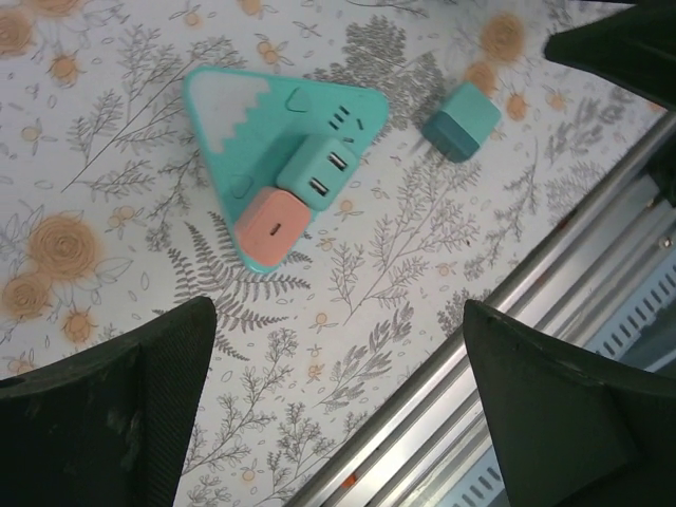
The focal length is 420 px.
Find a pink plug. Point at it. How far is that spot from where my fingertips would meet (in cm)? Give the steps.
Where the fingertips would meet: at (337, 306), depth ≈ 14.9 cm
Pink plug: at (276, 219), depth ≈ 23.3 cm
Ahead = object depth - fingertip depth = 23.3 - 14.9 = 8.4 cm
Right of the fingertips ≈ -3.4 cm
Down from the fingertips ≈ -3.9 cm
Straight-line distance = √(ahead² + right² + down²) = √(8.4² + (-3.4)² + (-3.9)²) = 9.9 cm
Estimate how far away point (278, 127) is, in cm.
26.5
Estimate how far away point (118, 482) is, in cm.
8.6
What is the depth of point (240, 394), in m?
0.316
